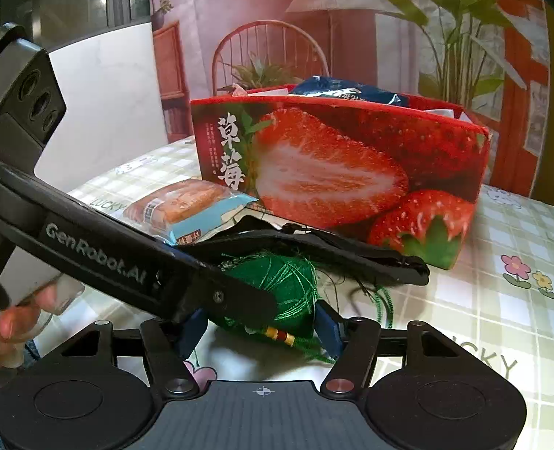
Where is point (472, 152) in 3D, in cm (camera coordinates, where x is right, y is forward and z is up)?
(14.4, 15.8, 5.5)

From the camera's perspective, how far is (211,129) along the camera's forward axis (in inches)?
11.50

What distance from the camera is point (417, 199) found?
20.3 cm

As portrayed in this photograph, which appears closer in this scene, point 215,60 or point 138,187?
point 138,187

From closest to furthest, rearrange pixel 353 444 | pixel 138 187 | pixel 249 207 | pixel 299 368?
1. pixel 353 444
2. pixel 299 368
3. pixel 249 207
4. pixel 138 187

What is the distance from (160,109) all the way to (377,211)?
1.163 metres

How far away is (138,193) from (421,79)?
58.6cm

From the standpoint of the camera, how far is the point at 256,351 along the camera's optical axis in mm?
162

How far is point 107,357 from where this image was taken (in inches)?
2.27

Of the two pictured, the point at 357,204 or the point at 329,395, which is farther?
the point at 357,204

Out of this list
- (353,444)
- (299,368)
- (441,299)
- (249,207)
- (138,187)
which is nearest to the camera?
(353,444)

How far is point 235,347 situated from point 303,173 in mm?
166

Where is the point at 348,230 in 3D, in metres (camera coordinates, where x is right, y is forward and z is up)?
(0.069, 0.258, -0.004)

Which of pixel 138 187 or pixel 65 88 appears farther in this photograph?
pixel 65 88

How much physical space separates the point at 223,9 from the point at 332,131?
2.384ft

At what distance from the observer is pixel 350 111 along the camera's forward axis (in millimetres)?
200

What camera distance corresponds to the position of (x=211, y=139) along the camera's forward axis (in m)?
0.300

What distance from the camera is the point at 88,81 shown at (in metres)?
0.856

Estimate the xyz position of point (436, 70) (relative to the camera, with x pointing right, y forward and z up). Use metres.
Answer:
(0.330, 0.421, 0.319)

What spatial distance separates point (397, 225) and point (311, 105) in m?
0.127

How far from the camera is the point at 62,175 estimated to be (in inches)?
36.45

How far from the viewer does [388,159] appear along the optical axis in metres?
0.202
